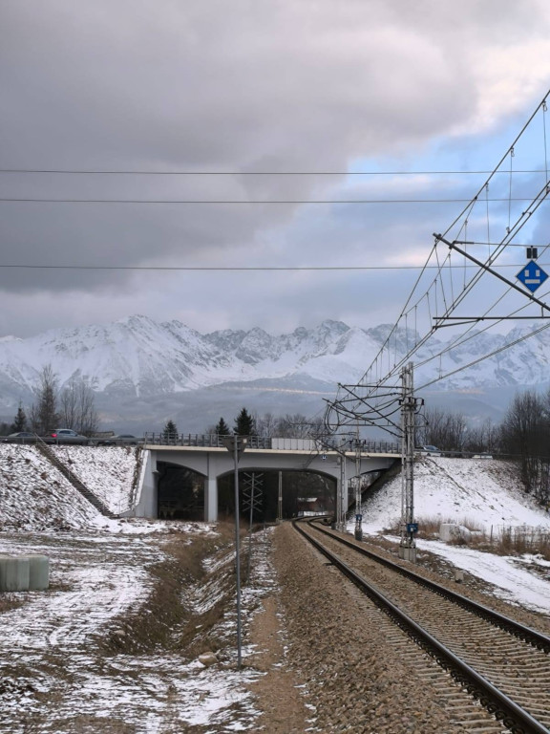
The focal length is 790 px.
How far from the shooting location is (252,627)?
19844 millimetres

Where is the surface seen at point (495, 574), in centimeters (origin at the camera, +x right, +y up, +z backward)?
(929, -877, -3350)

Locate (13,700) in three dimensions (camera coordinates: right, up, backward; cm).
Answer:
(-424, -541, -1289)

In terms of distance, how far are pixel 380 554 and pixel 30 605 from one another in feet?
74.6

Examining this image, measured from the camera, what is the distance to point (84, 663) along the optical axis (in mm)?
16062

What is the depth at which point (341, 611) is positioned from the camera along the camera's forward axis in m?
20.0

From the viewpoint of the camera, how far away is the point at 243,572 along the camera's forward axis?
32.6m

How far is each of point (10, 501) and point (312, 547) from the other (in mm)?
26459

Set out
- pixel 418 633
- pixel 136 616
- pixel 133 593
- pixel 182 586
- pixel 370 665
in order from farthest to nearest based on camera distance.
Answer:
pixel 182 586 → pixel 133 593 → pixel 136 616 → pixel 418 633 → pixel 370 665

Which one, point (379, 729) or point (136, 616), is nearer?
point (379, 729)

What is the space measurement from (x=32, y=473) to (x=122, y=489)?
1025cm

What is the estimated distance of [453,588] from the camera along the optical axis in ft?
87.1

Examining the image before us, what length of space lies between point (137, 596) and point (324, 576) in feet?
21.4

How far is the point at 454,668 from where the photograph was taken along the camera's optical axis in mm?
13523

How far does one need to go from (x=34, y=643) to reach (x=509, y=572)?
23866 millimetres

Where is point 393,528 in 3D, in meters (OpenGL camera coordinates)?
(11.55, -15.63, -77.06)

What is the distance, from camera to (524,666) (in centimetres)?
1409

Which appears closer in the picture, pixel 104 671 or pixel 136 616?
pixel 104 671

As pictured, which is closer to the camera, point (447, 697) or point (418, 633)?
point (447, 697)

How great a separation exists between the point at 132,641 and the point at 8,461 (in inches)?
2042

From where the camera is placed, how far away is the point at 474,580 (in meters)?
30.8

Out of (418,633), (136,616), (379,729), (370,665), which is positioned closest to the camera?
(379,729)

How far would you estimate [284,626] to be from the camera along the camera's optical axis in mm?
19844
